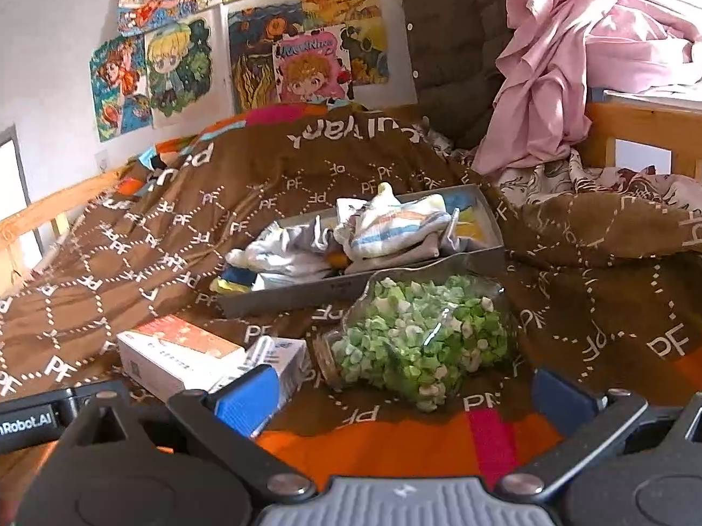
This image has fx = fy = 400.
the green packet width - 160 mm
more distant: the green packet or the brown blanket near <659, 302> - the green packet
